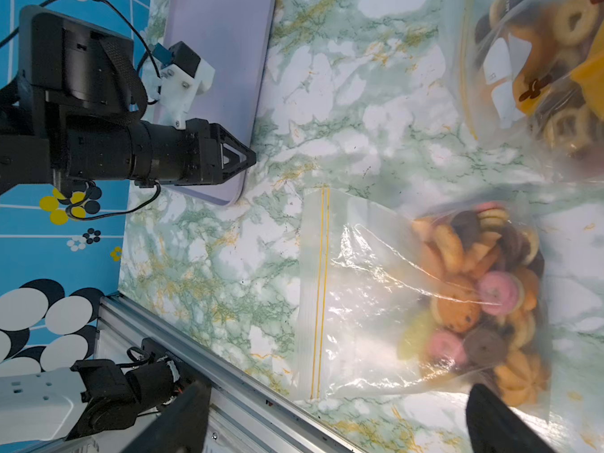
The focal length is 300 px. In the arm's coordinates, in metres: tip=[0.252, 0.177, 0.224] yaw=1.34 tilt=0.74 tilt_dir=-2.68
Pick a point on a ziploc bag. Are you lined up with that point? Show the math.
Ziploc bag: pixel (423, 309)
Spot straight below the gripper: (443, 311)
Offset right in the image: about -0.021 m
Offset up in the image: about -0.003 m
Image right, in the arm's axes = (cos(yaw), sin(yaw)) = (cos(1.34), sin(1.34)) = (0.229, 0.973)
Image up, in the arm's axes = (-sin(yaw), cos(yaw)) = (-0.973, 0.229)
Move = offset right * image right + offset up * image up = -0.021 * (0.229, 0.973) + (-0.003) * (-0.973, 0.229) = (-0.002, -0.021) m
Goal = tip + move = (0.252, 0.177) + (-0.002, -0.021) = (0.250, 0.156) m
Distance to move = sqrt((-0.002)^2 + (-0.021)^2) = 0.021 m
Lined up (within 0.02 m)? 0.021 >= 0.02, so no
